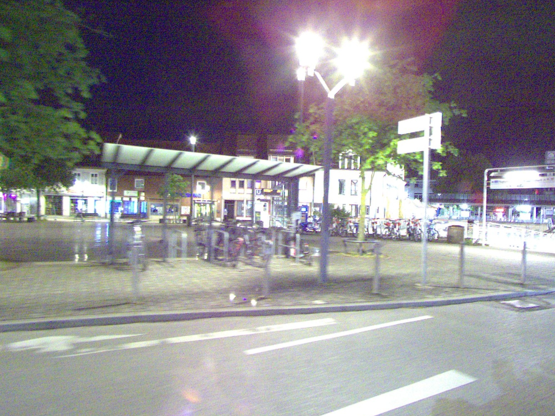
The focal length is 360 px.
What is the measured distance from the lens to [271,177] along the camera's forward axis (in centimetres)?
1041

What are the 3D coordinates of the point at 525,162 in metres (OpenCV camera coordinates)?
(10.46, -1.85, 15.31)

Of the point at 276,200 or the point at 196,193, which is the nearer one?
the point at 276,200

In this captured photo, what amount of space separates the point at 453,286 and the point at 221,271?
182 inches

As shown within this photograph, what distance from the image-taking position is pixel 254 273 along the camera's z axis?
7.53 m

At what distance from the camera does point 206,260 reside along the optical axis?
906 cm

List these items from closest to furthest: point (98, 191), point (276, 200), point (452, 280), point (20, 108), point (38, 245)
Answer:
1. point (452, 280)
2. point (20, 108)
3. point (38, 245)
4. point (276, 200)
5. point (98, 191)

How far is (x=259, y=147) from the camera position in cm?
5118

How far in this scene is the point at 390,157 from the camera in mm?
12417

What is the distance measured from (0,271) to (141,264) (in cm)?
251

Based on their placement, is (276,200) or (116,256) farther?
(276,200)

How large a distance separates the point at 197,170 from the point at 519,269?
8.86 metres

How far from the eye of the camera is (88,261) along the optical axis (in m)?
8.16

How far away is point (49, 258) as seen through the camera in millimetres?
8542

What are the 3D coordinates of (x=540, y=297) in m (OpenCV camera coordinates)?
(4.81, 1.58, 6.59)

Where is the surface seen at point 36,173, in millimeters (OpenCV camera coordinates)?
(-23574, -3274, 35392)

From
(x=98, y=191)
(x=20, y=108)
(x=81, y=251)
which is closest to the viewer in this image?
(x=20, y=108)

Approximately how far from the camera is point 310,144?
11.3 m

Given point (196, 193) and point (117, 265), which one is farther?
point (196, 193)

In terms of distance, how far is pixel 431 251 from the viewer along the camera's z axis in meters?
13.0

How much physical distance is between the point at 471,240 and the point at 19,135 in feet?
60.0

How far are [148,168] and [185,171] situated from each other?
90cm

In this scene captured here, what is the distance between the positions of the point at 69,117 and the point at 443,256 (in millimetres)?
11166
